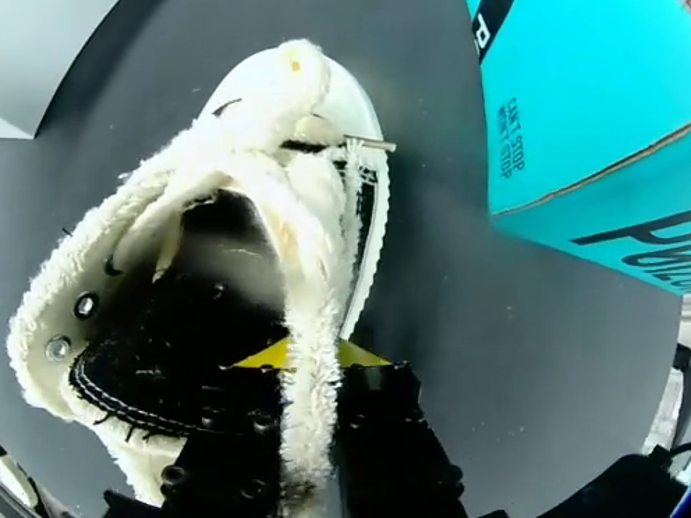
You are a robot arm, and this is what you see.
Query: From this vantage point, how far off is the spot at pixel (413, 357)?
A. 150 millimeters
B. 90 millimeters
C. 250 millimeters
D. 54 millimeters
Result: A. 150 millimeters
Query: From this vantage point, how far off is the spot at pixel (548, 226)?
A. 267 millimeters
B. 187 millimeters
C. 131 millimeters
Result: C. 131 millimeters
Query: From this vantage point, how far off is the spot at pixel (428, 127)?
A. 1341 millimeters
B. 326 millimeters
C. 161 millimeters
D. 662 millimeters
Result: C. 161 millimeters
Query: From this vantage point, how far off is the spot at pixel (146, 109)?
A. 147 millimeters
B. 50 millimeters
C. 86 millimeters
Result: A. 147 millimeters
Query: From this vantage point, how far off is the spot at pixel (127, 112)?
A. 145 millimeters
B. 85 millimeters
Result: A. 145 millimeters
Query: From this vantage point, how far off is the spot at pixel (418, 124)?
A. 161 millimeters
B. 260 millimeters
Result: A. 161 millimeters
